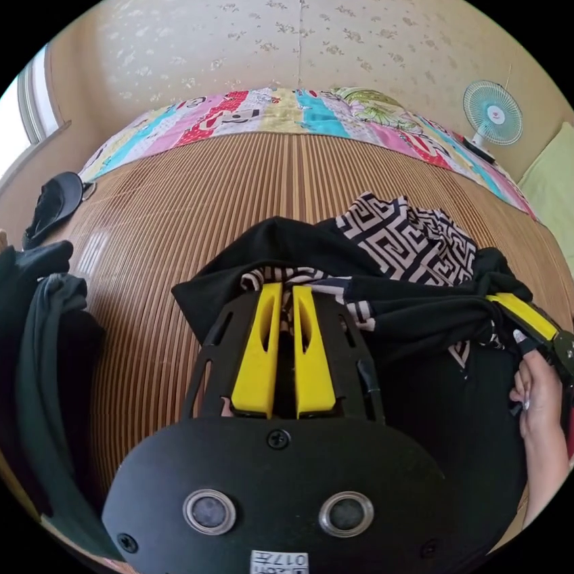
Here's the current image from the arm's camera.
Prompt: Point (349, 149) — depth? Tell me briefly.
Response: Roughly 13.9 inches from the viewpoint.

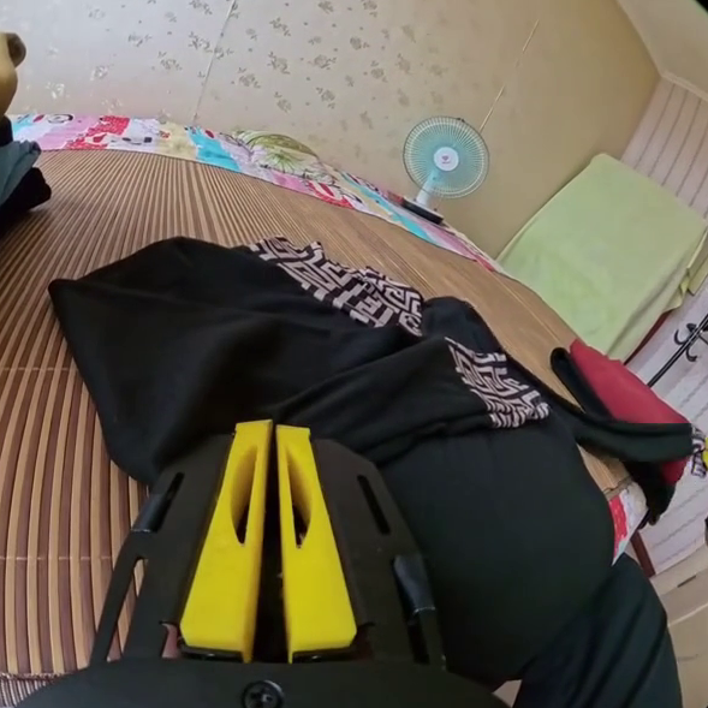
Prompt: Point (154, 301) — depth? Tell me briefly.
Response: Roughly 9.3 inches from the viewpoint.

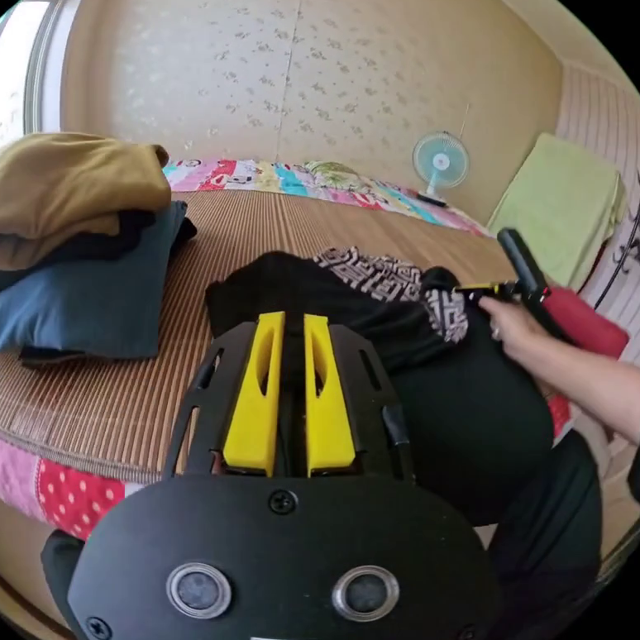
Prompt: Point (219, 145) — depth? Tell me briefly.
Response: Roughly 48.3 inches from the viewpoint.

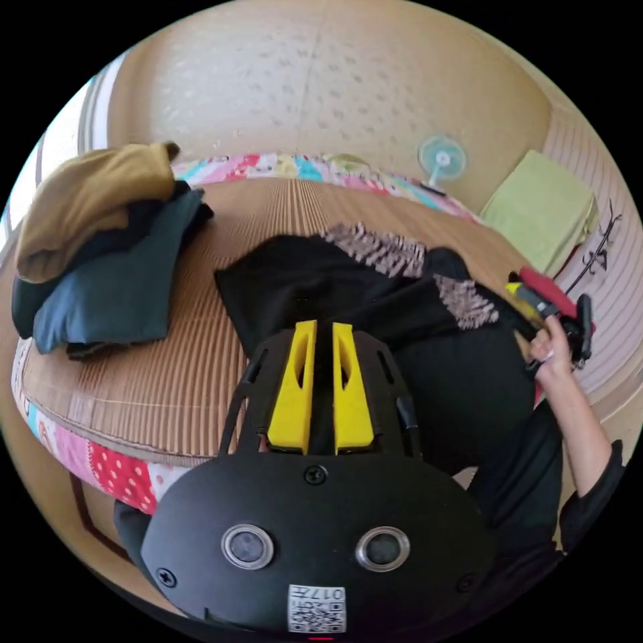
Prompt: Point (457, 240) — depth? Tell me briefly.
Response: Roughly 22.6 inches from the viewpoint.

